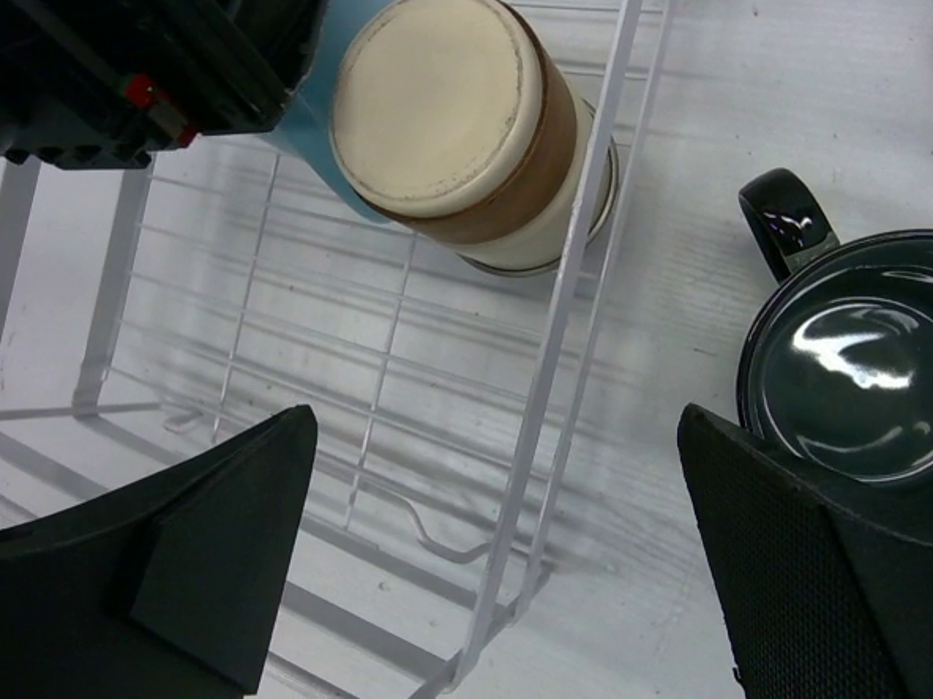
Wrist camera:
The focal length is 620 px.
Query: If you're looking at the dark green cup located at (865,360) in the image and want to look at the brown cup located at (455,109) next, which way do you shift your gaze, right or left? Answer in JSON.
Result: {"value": "left"}
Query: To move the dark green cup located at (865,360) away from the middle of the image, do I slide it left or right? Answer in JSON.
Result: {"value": "right"}
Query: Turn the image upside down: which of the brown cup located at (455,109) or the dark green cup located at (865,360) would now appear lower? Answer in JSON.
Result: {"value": "the brown cup"}
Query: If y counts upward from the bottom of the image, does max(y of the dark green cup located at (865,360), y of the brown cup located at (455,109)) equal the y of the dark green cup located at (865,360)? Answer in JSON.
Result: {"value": "no"}
